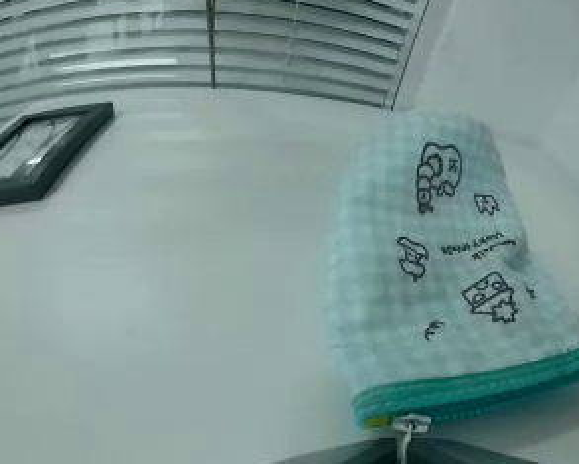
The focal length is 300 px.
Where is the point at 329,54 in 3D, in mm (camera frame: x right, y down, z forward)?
(39, -247, 403)

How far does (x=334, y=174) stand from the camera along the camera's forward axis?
24.5cm

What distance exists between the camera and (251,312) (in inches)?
5.50

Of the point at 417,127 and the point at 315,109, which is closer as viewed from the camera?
the point at 417,127

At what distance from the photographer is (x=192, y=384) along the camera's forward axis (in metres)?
0.114

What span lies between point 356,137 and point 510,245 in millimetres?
211

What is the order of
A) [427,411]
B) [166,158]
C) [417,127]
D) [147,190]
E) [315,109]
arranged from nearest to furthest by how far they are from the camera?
1. [427,411]
2. [417,127]
3. [147,190]
4. [166,158]
5. [315,109]

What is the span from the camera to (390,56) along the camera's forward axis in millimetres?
397

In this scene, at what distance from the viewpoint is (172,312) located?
0.140 metres

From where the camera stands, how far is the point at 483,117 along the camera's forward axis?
42.0 cm

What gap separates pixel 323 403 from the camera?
0.105 m

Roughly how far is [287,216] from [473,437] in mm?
164

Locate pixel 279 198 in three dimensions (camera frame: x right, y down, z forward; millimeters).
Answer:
(-7, -23, 212)

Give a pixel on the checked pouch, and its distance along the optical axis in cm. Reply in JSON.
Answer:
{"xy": [451, 263], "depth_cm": 13.7}

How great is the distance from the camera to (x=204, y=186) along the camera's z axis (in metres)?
0.221

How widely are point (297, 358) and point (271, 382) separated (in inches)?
0.58

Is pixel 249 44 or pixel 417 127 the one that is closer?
pixel 417 127

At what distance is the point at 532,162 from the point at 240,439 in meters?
0.489
